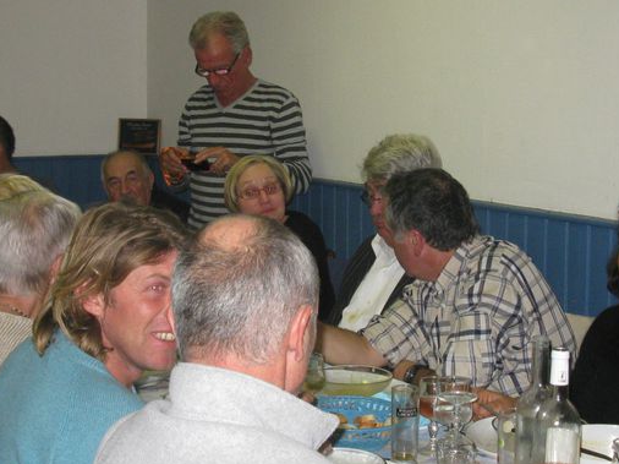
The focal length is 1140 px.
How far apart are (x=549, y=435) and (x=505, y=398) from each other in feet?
2.05

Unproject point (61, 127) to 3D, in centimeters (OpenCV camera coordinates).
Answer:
(-151, -64, 695)

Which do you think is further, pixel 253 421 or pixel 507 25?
pixel 507 25

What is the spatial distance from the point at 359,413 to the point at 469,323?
47 centimetres

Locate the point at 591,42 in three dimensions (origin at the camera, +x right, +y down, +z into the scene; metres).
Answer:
(0.92, -0.62, 3.73)

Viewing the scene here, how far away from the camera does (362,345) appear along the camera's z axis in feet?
10.1

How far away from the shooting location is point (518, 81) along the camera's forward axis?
13.4ft

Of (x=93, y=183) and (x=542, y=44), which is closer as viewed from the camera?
(x=542, y=44)

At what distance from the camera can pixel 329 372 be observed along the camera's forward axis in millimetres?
2840

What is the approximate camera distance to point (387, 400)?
2.52 m

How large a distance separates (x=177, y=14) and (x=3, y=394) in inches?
201

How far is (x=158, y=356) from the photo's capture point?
77.7 inches

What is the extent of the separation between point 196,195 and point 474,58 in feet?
4.88

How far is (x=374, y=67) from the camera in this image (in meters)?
4.92

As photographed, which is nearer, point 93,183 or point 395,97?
point 395,97

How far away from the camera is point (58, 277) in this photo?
196 cm

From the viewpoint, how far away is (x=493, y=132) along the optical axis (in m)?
4.19

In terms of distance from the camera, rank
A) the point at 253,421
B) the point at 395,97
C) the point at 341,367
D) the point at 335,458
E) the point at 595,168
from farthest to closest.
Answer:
the point at 395,97 > the point at 595,168 > the point at 341,367 > the point at 335,458 > the point at 253,421

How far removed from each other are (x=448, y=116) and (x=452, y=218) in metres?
1.63

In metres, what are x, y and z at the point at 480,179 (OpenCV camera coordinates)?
(0.64, -0.20, 4.27)

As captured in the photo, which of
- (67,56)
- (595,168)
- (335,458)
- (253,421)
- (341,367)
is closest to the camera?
(253,421)

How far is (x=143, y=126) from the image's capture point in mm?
6924

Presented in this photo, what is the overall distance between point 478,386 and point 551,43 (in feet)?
5.20
